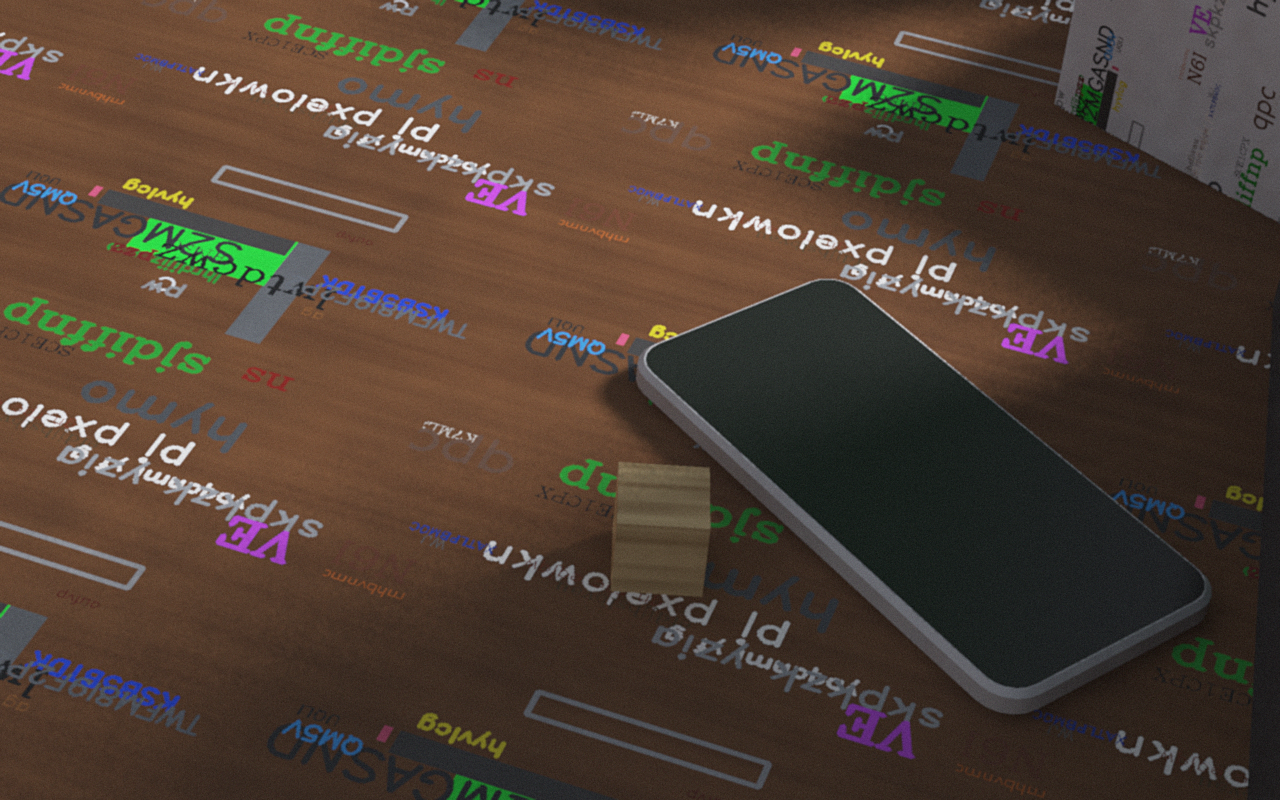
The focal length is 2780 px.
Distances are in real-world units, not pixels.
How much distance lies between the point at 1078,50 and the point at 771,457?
0.659 ft

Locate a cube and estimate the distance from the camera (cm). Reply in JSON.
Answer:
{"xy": [660, 529], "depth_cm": 64.5}

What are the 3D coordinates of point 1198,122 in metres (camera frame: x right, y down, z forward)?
(0.161, -0.080, 0.799)

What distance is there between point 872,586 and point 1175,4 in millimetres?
225

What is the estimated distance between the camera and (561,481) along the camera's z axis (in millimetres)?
687

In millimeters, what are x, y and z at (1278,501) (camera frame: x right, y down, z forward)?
(154, 24, 668)

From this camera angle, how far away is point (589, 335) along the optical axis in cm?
73.3

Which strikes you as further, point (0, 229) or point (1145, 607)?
point (0, 229)

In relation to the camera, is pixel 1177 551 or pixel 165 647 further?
pixel 1177 551

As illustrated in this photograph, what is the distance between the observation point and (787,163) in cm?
80.1

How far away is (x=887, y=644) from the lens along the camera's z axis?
65.1 centimetres

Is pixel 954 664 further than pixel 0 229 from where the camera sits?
No

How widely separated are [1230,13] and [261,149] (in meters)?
0.275

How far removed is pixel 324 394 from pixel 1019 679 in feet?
0.634

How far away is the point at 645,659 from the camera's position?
642 mm

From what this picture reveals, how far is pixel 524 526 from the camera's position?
673 mm

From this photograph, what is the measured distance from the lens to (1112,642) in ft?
2.118

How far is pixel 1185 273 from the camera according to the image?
0.774 m
